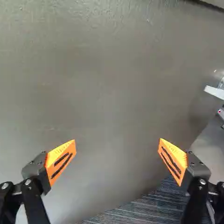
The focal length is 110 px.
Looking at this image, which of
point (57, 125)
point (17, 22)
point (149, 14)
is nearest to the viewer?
point (17, 22)

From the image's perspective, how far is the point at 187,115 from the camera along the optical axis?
34.3 cm

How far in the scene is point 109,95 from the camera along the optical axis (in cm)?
20.8

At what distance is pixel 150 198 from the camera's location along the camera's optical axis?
87.3 centimetres

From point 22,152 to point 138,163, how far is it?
0.375 metres

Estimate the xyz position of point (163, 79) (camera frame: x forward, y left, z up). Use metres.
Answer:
(0.227, -0.106, 0.067)

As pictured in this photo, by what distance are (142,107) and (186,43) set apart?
0.141 metres

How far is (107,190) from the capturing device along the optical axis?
0.505 meters

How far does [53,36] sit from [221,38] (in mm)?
300

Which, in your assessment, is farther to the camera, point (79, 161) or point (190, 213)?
point (79, 161)

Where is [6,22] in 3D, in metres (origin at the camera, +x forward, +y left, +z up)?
(0.119, 0.110, 0.093)

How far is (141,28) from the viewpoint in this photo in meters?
0.160

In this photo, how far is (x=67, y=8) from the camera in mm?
126

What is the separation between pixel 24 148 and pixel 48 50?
18.9cm

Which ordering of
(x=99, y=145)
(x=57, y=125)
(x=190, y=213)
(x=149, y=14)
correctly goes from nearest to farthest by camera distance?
(x=190, y=213)
(x=149, y=14)
(x=57, y=125)
(x=99, y=145)

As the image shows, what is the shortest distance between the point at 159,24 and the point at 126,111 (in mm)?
157

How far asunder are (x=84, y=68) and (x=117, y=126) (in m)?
0.150

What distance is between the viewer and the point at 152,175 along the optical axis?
591 millimetres

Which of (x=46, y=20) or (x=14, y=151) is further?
(x=14, y=151)

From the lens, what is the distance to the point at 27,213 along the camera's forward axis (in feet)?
0.261

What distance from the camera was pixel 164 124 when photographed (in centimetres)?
33.1

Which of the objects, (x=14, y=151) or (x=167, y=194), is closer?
(x=14, y=151)

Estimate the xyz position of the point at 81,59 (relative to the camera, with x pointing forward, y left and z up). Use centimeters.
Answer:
(16.0, 4.2, 7.3)
